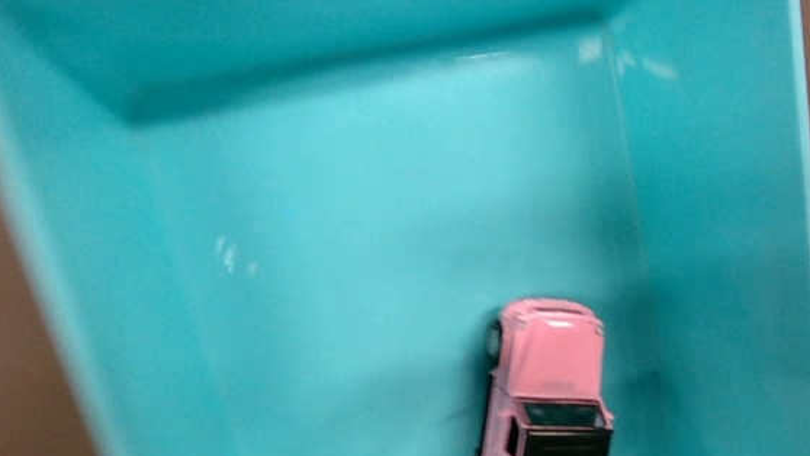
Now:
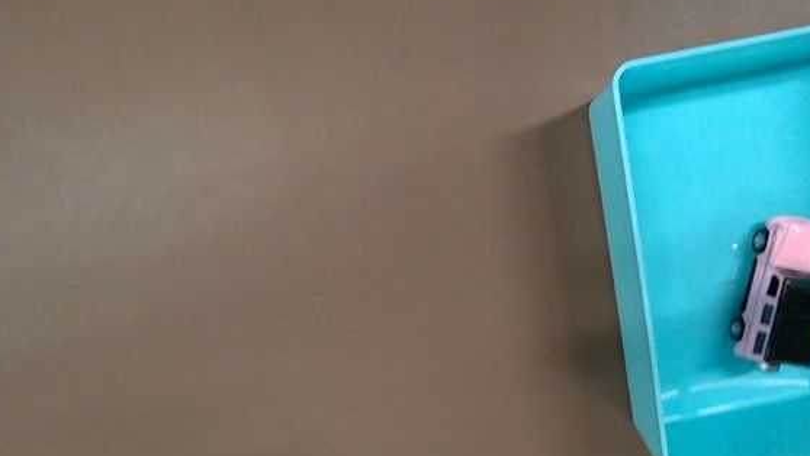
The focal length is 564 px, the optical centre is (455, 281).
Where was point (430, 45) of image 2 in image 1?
out of view
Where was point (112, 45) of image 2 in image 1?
out of view
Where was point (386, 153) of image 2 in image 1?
out of view
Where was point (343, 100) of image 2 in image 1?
out of view
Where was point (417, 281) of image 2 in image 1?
out of view
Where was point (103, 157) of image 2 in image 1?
out of view
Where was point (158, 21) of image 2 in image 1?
out of view
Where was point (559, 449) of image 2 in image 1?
out of view
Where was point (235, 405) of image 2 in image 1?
out of view
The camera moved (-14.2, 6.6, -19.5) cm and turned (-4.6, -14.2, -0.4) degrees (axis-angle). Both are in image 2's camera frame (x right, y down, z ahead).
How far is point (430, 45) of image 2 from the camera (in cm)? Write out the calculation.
Same point in image 1: out of view, so can't triangulate
Estimated depth ≈ 45.2 cm
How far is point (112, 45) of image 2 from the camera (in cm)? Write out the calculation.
Same point in image 1: out of view, so can't triangulate
Estimated depth ≈ 44.5 cm
